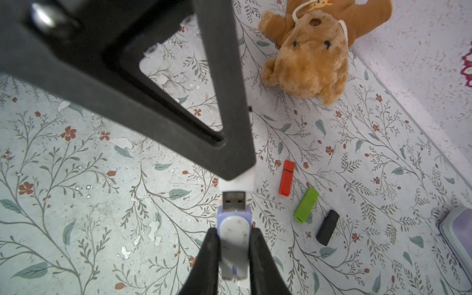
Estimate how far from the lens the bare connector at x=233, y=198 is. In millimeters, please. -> Approx. 88 millimeters.
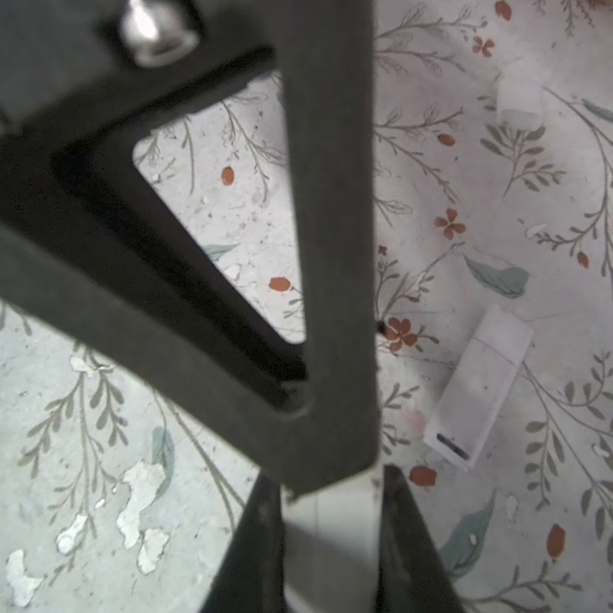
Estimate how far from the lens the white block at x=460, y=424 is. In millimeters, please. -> Approx. 153 millimeters.
